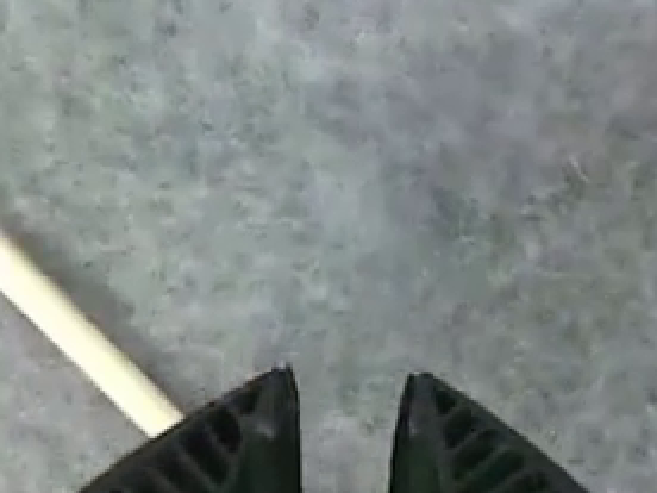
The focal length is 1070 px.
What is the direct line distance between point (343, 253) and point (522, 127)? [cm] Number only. 3.3
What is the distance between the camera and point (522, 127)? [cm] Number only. 16.1
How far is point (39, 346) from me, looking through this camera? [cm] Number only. 16.2
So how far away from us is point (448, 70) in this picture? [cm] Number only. 16.1
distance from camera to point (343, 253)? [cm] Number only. 16.2
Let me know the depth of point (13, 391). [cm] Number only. 16.3
